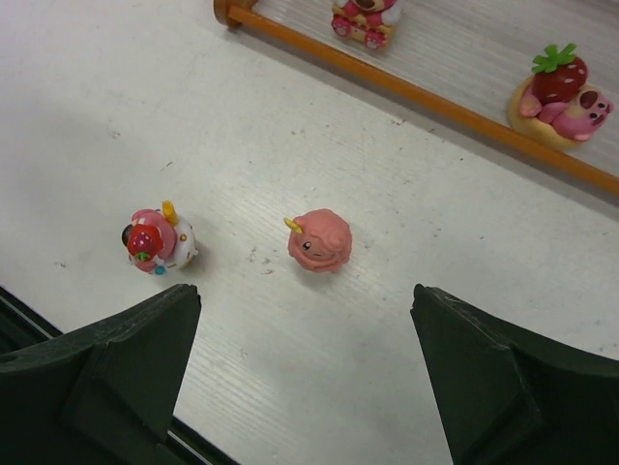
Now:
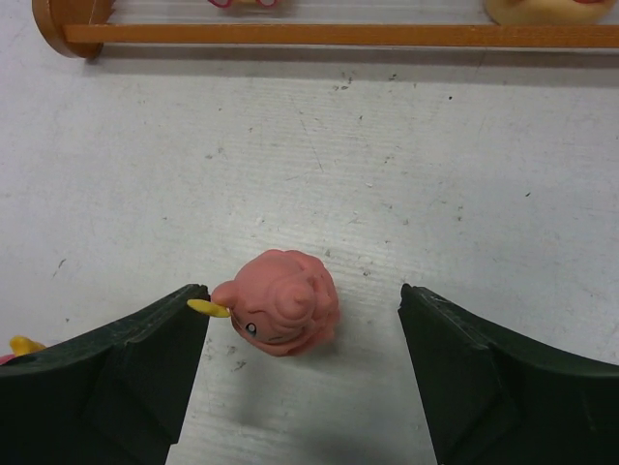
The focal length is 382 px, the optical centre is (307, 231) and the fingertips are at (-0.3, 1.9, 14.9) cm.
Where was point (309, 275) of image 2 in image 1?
[345, 230]
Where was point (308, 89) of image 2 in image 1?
[374, 115]
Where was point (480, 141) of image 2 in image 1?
[467, 194]
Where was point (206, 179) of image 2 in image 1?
[286, 147]
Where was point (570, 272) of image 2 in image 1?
[485, 291]
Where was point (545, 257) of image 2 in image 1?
[475, 277]
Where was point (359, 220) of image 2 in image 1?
[374, 212]
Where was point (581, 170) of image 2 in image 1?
[518, 236]
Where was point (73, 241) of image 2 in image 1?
[181, 152]
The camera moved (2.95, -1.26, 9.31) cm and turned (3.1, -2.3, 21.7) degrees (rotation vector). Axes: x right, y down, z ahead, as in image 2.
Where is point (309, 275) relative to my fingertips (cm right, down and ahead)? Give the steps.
Match in image 1: (345, 230)
Lens distortion: small
With the camera's turn undone = (345, 230) rotated by (-3.1, 2.3, -21.7) degrees = (361, 233)
Shift in x = 361 - 309 = 52 px
Pixels from centre = 361 - 307 = 54 px
Depth = (focal length * move right - pixels from centre * move ahead) / shift = (382 * 2.95 - 54 * 9.31) / 52 = (1126.9 - 502.74) / 52 = 624.16 / 52 = 12.0 cm
Right of the camera = (x - centre x) * depth / focal length = (309 - 307) * 12.0 / 382 = 0.1 cm
Down from the camera = (y - centre y) * depth / focal length = (275 - 231) * 12.0 / 382 = 1.4 cm
From the fingertips = (right, down, depth) - fingertips = (0.1, 1.4, 12.0) - (-0.3, 1.9, 14.9) = (0.4, -0.5, -2.9) cm
Between the fingers? no
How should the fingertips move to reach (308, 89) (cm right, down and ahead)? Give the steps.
Match in image 1: (374, 115)
Lens distortion: small
With the camera's turn undone = (374, 115) rotated by (-3.1, 2.3, -21.7) degrees = (345, 117)
Shift in x = 345 - 308 = 37 px
Pixels from centre = 345 - 307 = 38 px
Depth = (focal length * move right - pixels from centre * move ahead) / shift = (382 * 2.95 - 38 * 9.31) / 37 = (1126.9 - 353.78) / 37 = 773.12 / 37 = 20.9 cm
Right of the camera = (x - centre x) * depth / focal length = (308 - 307) * 20.9 / 382 = 0.1 cm
Down from the camera = (y - centre y) * depth / focal length = (89 - 231) * 20.9 / 382 = -7.8 cm
From the fingertips = (right, down, depth) - fingertips = (0.1, -7.8, 20.9) - (-0.3, 1.9, 14.9) = (0.4, -9.7, 6.0) cm
Between the fingers? no
